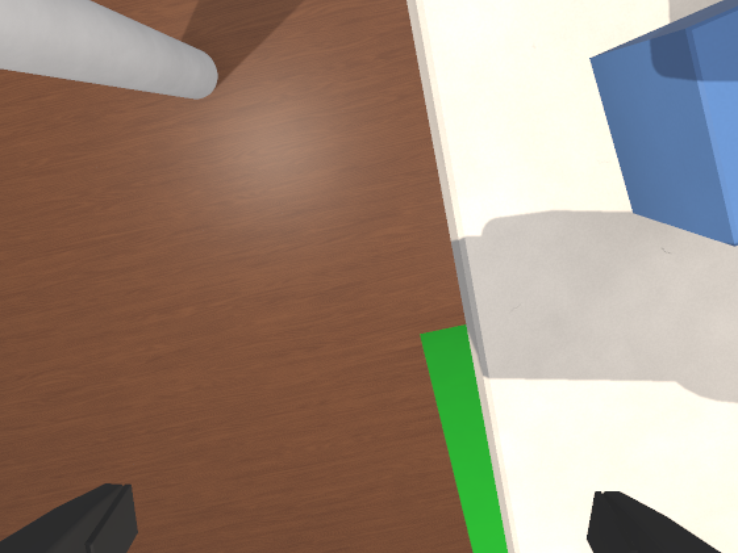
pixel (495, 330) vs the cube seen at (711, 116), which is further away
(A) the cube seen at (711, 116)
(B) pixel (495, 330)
B
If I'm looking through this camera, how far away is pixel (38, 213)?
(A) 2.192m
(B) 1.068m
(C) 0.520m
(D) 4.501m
B
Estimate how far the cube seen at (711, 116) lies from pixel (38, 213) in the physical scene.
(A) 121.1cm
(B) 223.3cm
A
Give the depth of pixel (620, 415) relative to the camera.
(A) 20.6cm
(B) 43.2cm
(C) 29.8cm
A
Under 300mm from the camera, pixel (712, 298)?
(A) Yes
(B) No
A
